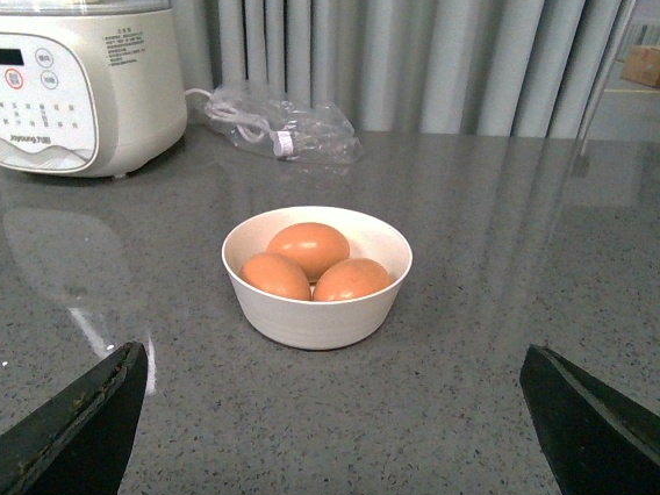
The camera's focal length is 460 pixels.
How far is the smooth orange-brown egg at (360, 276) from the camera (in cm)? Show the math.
Real size ≈ 4.4 cm
Endpoints: (315, 287), (385, 270)
Size in pixels = √((385 - 315)² + (287 - 270)²) = 72 px
Distance from the camera = focal length · real size / size in pixels = 460 · 4.4 / 72 = 28.1 cm
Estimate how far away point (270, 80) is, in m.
0.676
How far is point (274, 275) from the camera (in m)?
0.273
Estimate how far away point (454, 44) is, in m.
0.619
